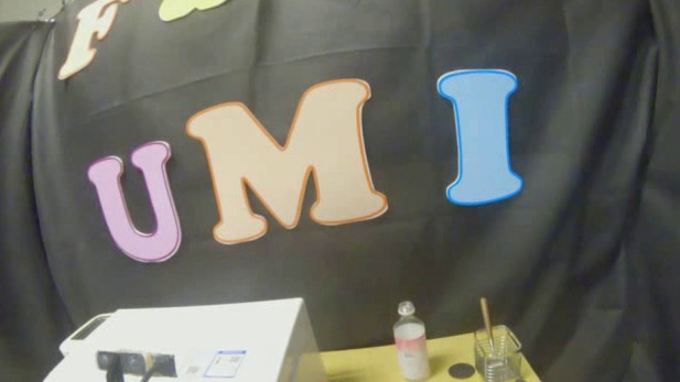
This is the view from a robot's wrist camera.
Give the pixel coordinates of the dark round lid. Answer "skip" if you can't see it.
<462, 369>
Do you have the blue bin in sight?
no
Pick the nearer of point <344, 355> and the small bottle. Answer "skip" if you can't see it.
the small bottle
